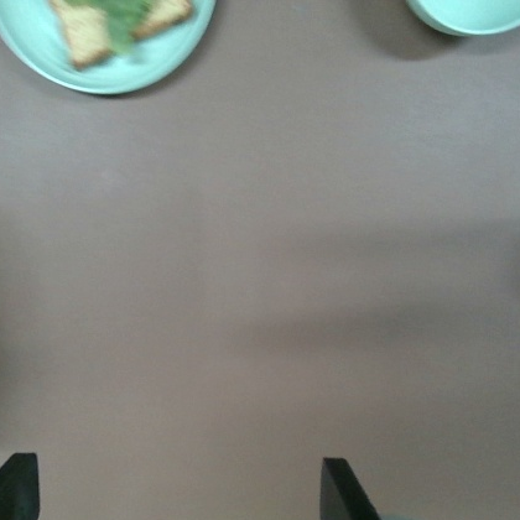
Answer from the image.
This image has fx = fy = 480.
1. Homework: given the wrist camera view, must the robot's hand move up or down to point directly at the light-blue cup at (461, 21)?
Up.
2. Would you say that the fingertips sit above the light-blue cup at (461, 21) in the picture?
No.
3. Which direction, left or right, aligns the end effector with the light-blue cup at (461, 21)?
Right.
